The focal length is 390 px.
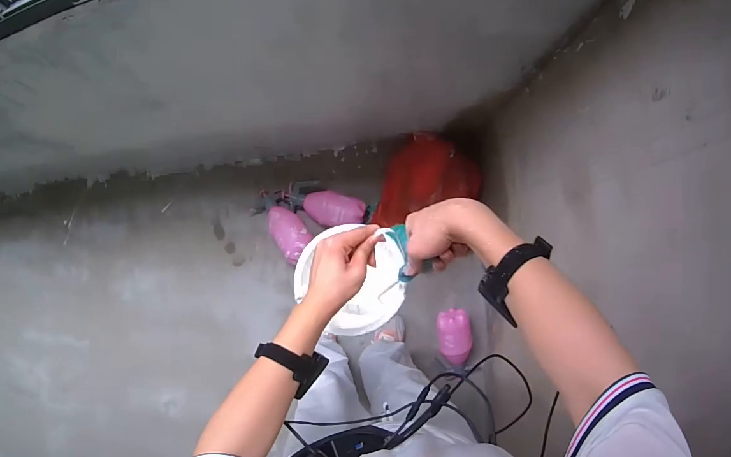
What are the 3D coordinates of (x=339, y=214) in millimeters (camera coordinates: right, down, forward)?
(-93, -50, 1418)

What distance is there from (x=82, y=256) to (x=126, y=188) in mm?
417

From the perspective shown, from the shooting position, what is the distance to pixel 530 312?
0.331m

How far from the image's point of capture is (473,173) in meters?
1.392

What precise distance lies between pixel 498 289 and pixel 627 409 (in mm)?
181

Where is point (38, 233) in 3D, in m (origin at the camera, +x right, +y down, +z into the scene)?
(-1.657, 0.037, 1.477)

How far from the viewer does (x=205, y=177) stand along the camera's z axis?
154.6 centimetres

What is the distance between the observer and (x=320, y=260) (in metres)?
0.489

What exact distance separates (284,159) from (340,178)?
0.250 meters

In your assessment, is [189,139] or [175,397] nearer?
[189,139]

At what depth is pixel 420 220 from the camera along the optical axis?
0.457m

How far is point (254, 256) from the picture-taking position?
4.935 ft

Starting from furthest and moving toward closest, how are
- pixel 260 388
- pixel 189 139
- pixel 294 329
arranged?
pixel 189 139
pixel 294 329
pixel 260 388

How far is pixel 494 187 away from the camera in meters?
1.332

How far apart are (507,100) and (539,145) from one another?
203 millimetres

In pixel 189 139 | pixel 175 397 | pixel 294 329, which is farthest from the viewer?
pixel 175 397

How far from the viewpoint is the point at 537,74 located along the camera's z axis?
94.0cm

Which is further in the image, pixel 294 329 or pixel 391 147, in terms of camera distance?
pixel 391 147

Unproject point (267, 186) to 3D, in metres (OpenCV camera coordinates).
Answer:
(-0.388, -0.168, 1.520)

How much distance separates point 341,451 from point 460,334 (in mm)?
1009

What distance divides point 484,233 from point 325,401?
604 millimetres

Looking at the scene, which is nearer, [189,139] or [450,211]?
[450,211]

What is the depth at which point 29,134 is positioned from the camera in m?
0.896
